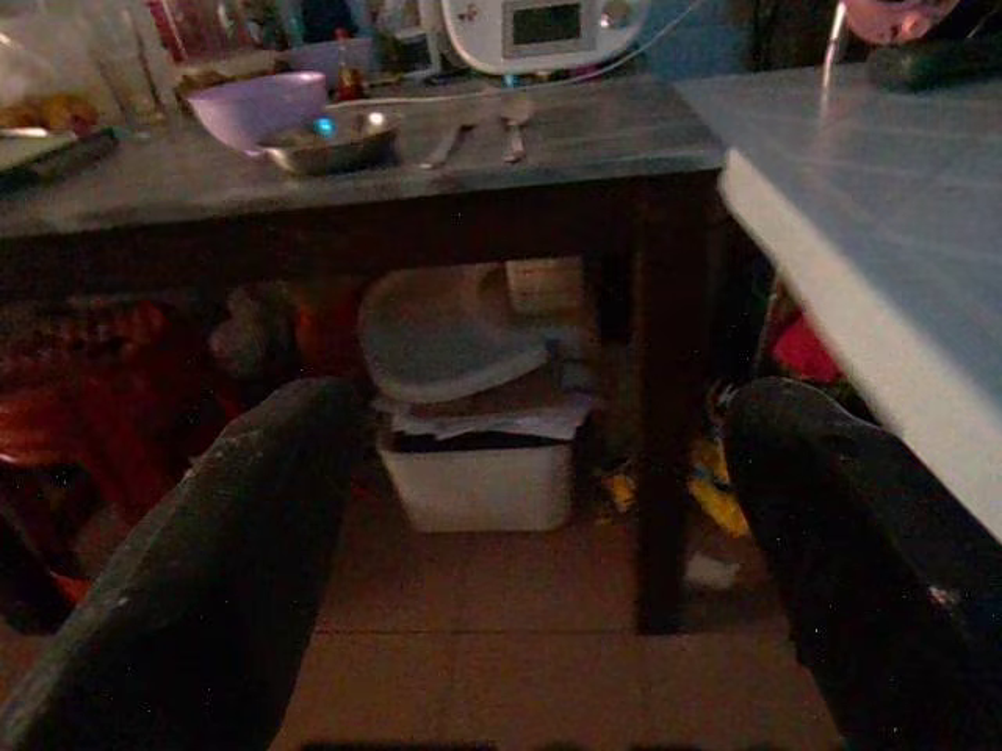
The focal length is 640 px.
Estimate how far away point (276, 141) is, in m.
0.581
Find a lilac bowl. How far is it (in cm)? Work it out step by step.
Position in the image: (227, 116)
Edges: (204, 126), (325, 103)
Apparent size = √((325 − 204)² + (126 − 103)²) = 123 px
True size ≈ 11.6 cm
Depth = focal length × true size / apparent size = 640 × 11.6 / 123 = 60.4 cm
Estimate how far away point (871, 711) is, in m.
0.066
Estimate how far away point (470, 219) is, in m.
0.506
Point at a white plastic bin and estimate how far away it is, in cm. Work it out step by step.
Position in the image: (486, 488)
Edges: (393, 482), (570, 491)
Apparent size = √((570 − 393)² + (491 − 482)²) = 177 px
True size ≈ 27.1 cm
Depth = focal length × true size / apparent size = 640 × 27.1 / 177 = 98.0 cm
